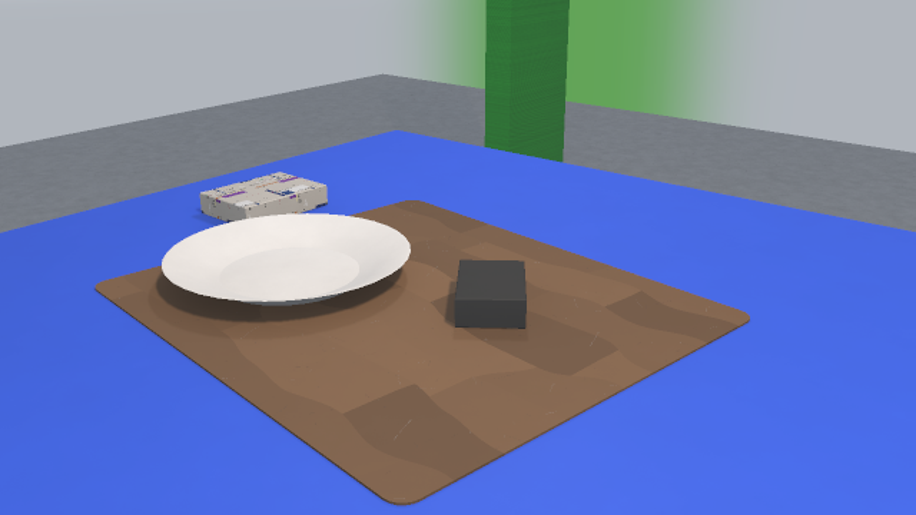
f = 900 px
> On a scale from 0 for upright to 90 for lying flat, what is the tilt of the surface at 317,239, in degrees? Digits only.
68
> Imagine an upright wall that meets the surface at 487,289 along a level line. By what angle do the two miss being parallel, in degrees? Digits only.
90
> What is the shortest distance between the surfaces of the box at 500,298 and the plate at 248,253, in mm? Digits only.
44
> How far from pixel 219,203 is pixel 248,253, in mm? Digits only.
124
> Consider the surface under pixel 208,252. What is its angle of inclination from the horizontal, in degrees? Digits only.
24
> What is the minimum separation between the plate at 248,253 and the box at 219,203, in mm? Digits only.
37
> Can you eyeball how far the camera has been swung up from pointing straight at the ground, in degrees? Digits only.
69
